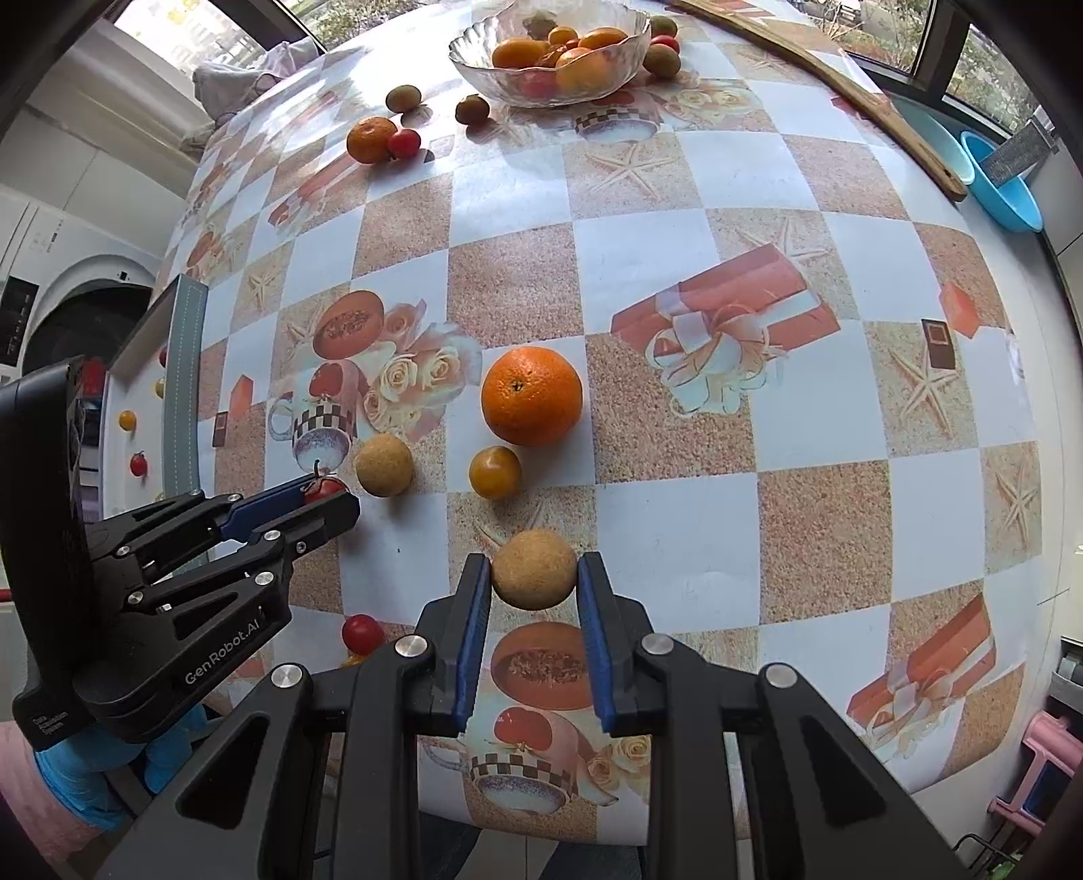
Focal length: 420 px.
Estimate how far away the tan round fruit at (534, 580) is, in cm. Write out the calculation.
Physical size ≈ 2.4 cm
Endpoints: (534, 529), (534, 610)
Apparent size = 610 − 529 = 81 px
Depth = focal length × physical size ÷ apparent size = 420 × 2.4 ÷ 81 = 12.4 cm
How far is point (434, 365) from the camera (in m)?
0.192
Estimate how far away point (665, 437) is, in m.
0.160
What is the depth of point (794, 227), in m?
0.149
